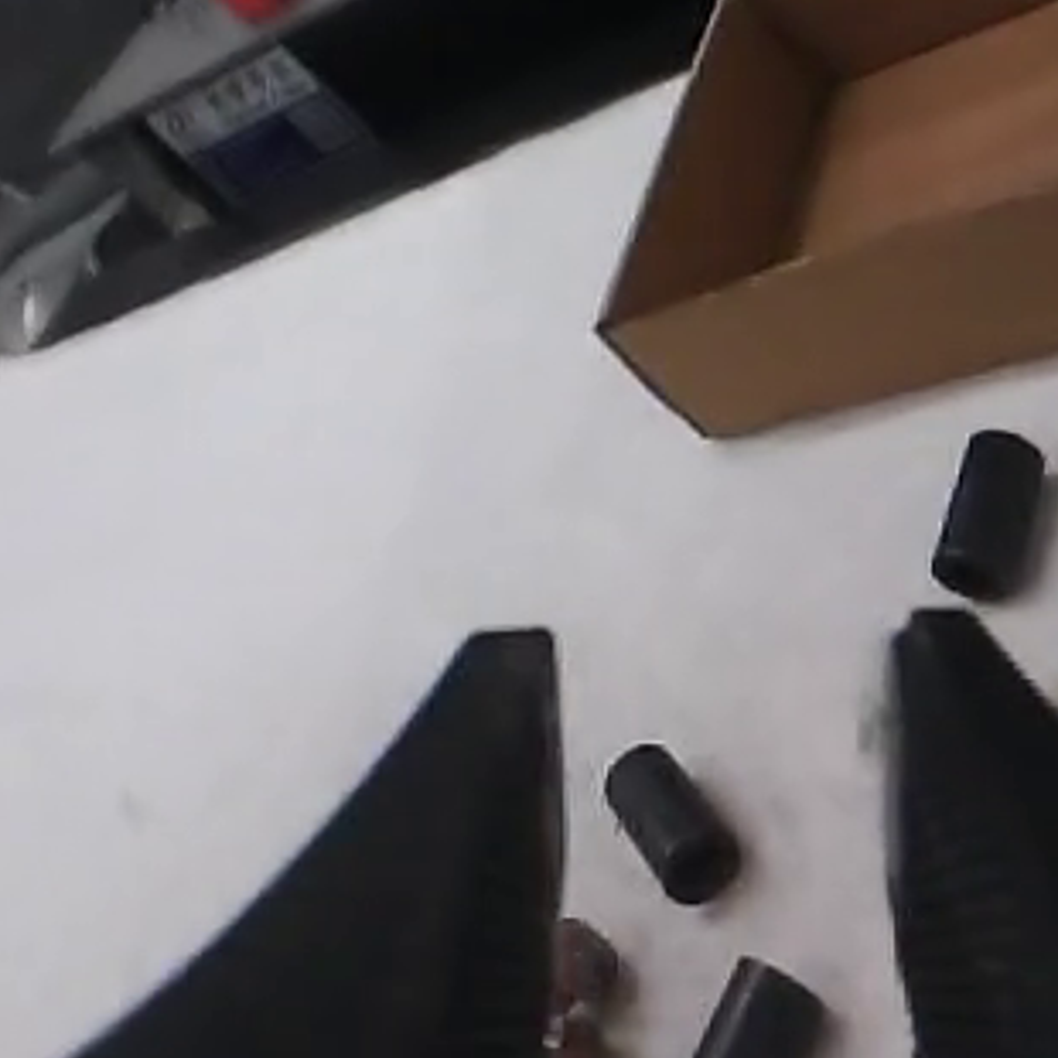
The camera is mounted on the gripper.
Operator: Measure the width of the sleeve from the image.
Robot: 1.7cm
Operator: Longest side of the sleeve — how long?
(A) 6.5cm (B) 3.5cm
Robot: (B) 3.5cm
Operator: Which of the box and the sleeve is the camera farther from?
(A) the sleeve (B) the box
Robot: (B) the box
